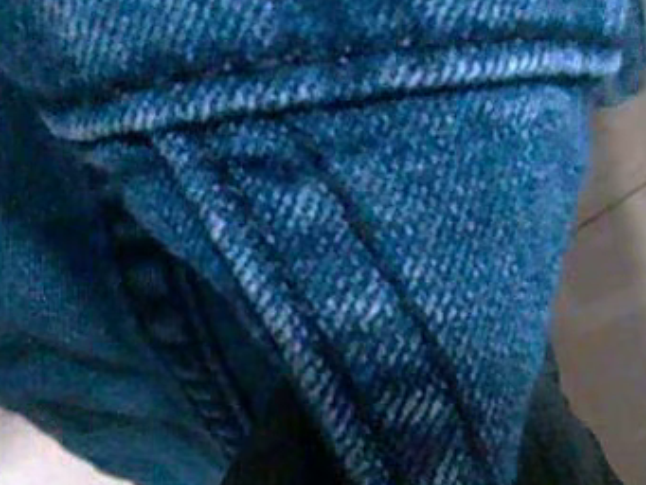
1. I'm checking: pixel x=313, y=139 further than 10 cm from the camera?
no
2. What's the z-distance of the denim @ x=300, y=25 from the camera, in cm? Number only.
6.1
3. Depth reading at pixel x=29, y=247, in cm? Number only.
11.9
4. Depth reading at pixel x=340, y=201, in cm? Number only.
6.0
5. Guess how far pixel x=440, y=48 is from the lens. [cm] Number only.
6.2
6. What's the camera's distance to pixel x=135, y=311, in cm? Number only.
11.2
